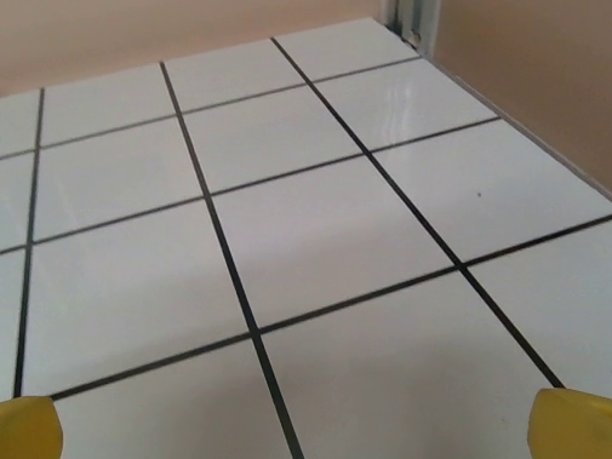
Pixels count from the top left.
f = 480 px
The point at (70,55) is how far from the camera?
Options: 0.203m | 0.397m | 0.779m | 0.103m
Answer: 0.397m
Is the point at (572,280) further away from the camera than the point at (451,193)?
Options: Yes | No
Answer: No
Find which of the point at (266,171) and the point at (404,288) lies farther from the camera.
Options: the point at (266,171) | the point at (404,288)
Answer: the point at (266,171)
Report the point-to-point distance between the point at (70,55) and the point at (266,171).
Options: 0.089m | 0.236m | 0.145m | 0.384m
Answer: 0.236m
Is the point at (52,225) more remote from the camera than the point at (456,82)?
Options: Yes | No
Answer: No
Measure the straight-line distance from the point at (456,82) to the point at (52,225).
Options: 0.288m | 0.608m
Answer: 0.288m
